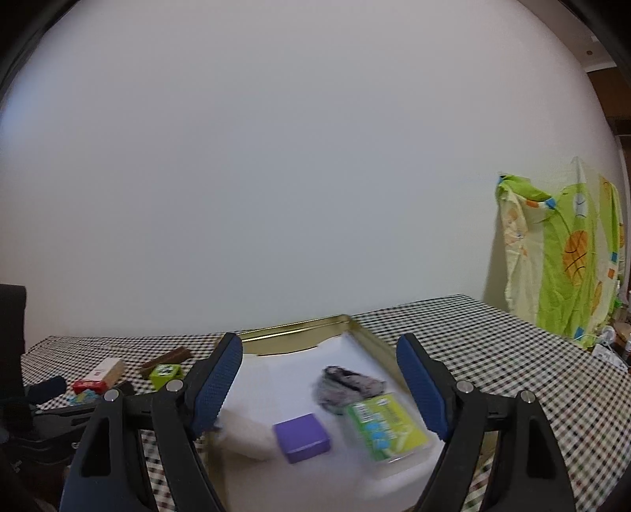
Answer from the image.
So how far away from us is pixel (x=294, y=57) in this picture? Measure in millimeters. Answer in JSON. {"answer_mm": 335}
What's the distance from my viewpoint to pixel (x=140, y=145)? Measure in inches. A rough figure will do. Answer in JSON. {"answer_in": 14}
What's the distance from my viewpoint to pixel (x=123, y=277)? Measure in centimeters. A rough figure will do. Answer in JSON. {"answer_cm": 40}
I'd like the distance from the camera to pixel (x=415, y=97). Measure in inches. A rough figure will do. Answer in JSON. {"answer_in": 15}
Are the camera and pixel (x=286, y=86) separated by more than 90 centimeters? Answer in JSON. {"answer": false}
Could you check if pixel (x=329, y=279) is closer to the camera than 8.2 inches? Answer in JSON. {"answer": false}
